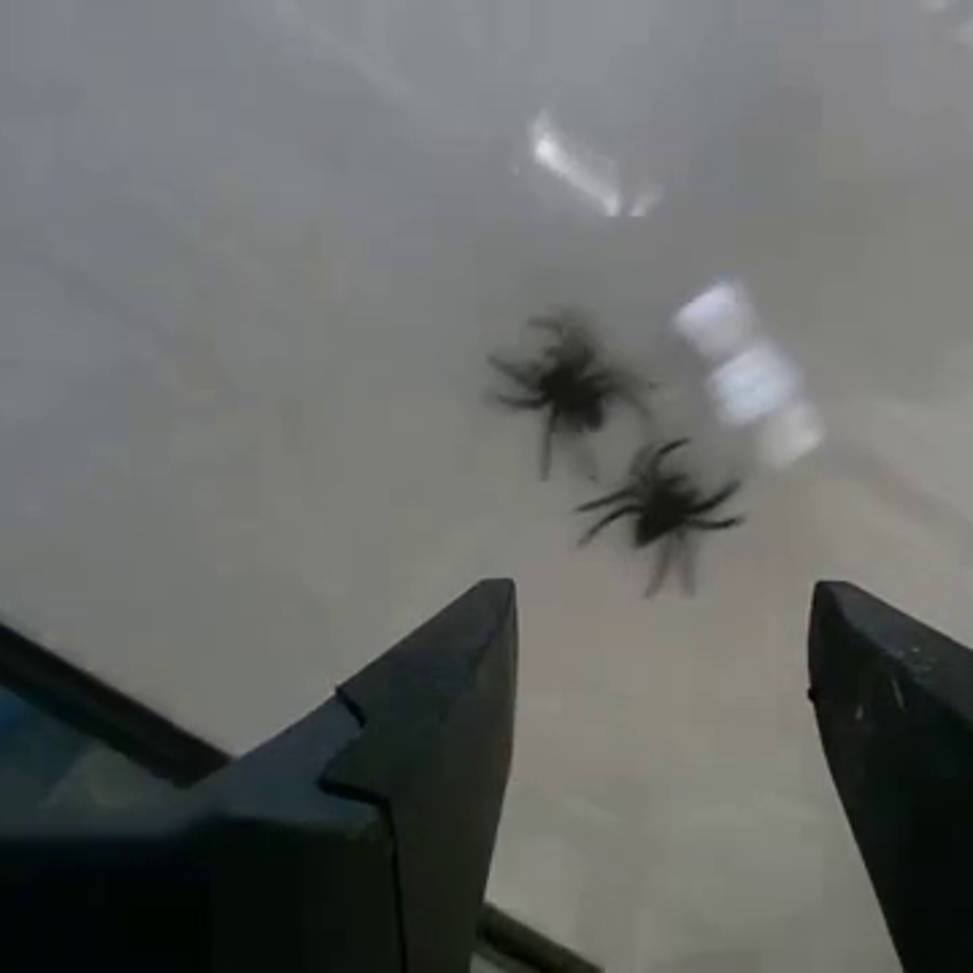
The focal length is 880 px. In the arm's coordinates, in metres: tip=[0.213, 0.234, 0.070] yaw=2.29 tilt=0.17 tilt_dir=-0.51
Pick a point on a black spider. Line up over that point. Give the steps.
Black spider: pixel (668, 509)
Spot straight below the gripper: (714, 433)
Gap right in the picture ≈ -0.008 m
Gap up in the picture ≈ -0.017 m
Picture right, in the arm's axes = (cos(yaw), sin(yaw)) = (cos(2.29), sin(2.29)) = (-0.659, 0.752)
Picture up, in the arm's axes = (-sin(yaw), cos(yaw)) = (-0.752, -0.659)
Move = gap right × picture right + gap up × picture up = -0.008 × (-0.659, 0.752) + (-0.017) × (-0.752, -0.659) = (0.018, 0.005) m
Goal = tip + move = (0.213, 0.234) + (0.018, 0.005) = (0.231, 0.239) m
Distance to move = √(0.018² + 0.005²) = 0.019 m
Lined up before the move (within 0.02 m)? 0.019 < 0.02, so yes
